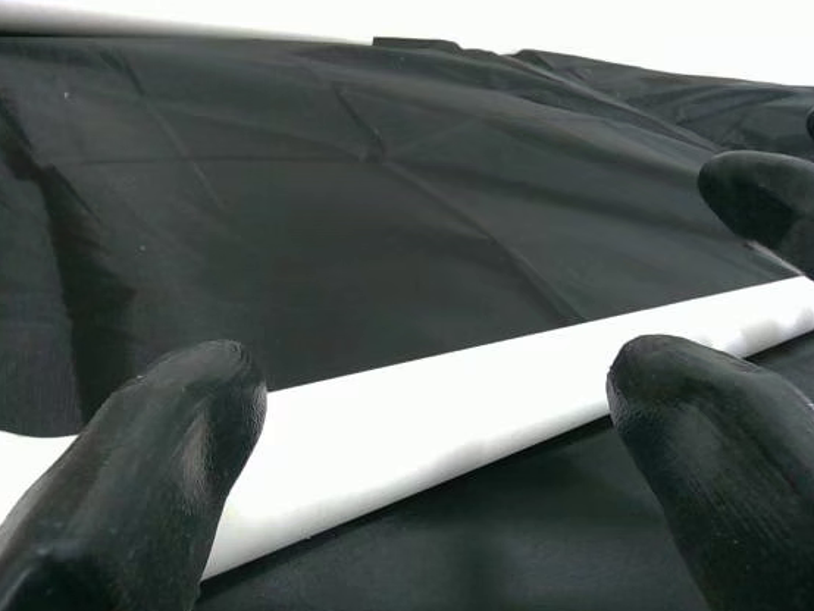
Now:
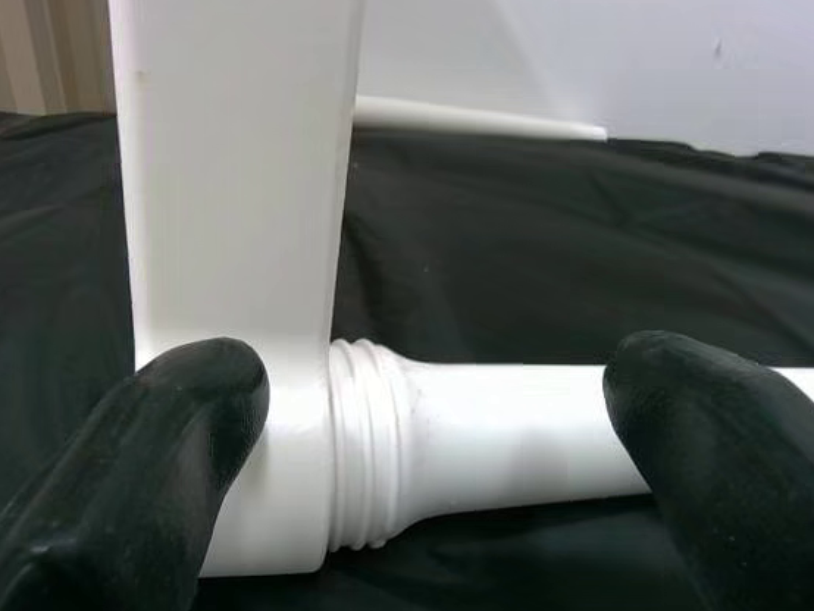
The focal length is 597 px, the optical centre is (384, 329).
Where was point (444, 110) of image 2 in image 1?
[184, 11]
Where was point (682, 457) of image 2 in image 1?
on the gripper
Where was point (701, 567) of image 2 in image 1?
on the gripper
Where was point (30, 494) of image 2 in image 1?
on the gripper
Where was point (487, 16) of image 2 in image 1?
out of view
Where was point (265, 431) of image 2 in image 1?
out of view
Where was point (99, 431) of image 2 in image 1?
on the gripper
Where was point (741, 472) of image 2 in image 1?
on the gripper
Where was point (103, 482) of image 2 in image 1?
on the gripper
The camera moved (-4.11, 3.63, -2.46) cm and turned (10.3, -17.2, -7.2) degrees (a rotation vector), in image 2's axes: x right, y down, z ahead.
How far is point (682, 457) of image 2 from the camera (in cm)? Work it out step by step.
Match in image 1: it moves with the camera, so can't triangulate
Estimated depth ≈ 7.8 cm
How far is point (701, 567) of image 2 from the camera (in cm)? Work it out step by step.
Match in image 1: it moves with the camera, so can't triangulate
Estimated depth ≈ 7.6 cm
